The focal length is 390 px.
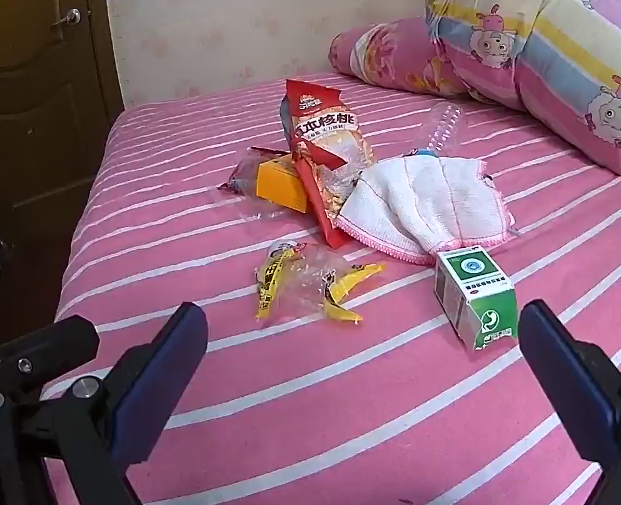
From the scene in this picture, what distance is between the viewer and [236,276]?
406 millimetres

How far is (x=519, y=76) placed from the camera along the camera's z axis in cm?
61.0

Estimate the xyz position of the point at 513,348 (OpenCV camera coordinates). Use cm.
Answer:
(16.0, 8.3, 27.6)

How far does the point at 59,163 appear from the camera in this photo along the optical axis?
1.473 meters

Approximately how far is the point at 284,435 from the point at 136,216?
1.376 ft

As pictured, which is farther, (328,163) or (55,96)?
(55,96)

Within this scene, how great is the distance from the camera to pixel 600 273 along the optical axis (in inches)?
12.44

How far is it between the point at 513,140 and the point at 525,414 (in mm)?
568

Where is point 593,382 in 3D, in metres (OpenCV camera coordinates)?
(0.062, 0.032, 0.066)

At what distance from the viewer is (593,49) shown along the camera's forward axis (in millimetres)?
431

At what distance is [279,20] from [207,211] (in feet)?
4.678

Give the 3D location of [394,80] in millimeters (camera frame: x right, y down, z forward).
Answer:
(226, -475, 977)

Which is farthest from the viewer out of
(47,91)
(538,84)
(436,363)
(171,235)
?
(47,91)

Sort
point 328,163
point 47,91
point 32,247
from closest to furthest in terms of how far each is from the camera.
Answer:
point 328,163, point 47,91, point 32,247

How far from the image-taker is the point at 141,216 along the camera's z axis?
540mm

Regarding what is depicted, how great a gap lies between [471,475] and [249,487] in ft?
0.480

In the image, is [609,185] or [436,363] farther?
[609,185]

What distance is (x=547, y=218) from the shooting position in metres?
0.420

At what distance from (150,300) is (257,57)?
1.547 metres

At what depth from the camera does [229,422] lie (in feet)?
0.864

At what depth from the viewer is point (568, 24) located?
1.497 ft

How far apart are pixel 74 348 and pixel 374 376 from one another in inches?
8.51

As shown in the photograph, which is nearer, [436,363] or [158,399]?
[158,399]
